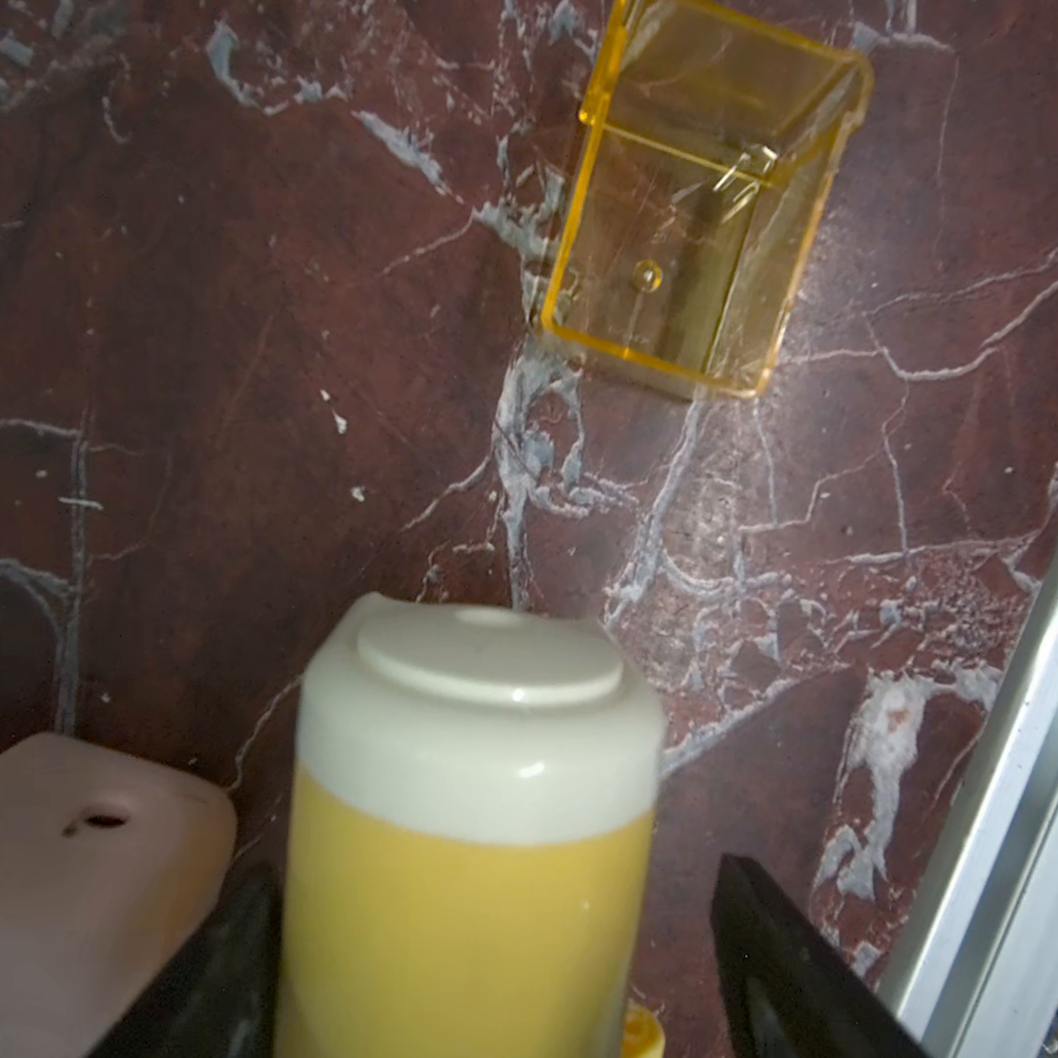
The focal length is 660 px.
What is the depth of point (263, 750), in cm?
15.1
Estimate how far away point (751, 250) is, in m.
0.149
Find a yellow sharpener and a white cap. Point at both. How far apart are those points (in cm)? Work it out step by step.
Yellow sharpener: pixel (720, 108), depth ~ 14.2 cm
White cap: pixel (479, 718), depth ~ 6.7 cm
Gap across the image ~ 11.3 cm
Depth gap = 14.2 - 6.7 = 7.5 cm
Total distance = sqrt(gap across the image**2 + depth gap**2) = sqrt(11.3**2 + 7.5**2) = 13.6 cm
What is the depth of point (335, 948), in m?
0.070
